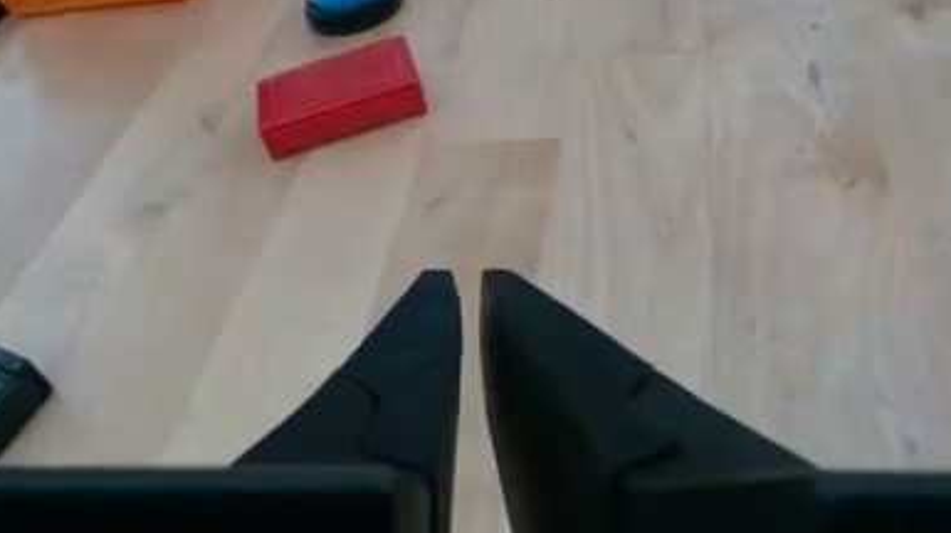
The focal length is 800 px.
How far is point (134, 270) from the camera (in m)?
0.275
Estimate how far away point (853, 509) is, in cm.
3.5
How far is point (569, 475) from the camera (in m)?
0.069
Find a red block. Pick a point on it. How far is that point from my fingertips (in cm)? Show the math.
Where the fingertips would meet: at (461, 295), depth ~ 11.0 cm
Red block: at (356, 90), depth ~ 29.4 cm
Ahead = object depth - fingertip depth = 29.4 - 11.0 = 18.4 cm
Right of the fingertips ~ -2.1 cm
Down from the fingertips ~ -4.3 cm
Straight-line distance = sqrt(ahead**2 + right**2 + down**2) = sqrt(18.4**2 + (-2.1)**2 + (-4.3)**2) = 19.0 cm
